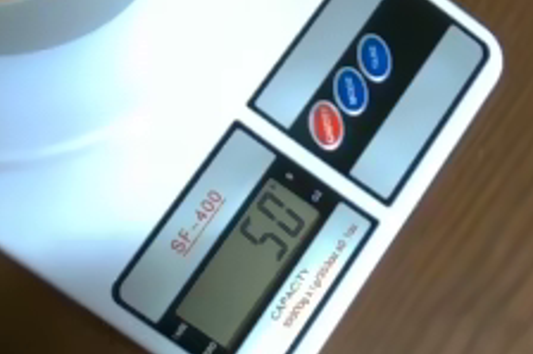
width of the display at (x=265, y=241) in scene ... 2 centimetres
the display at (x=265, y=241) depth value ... 24 centimetres
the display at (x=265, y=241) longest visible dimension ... 5 centimetres
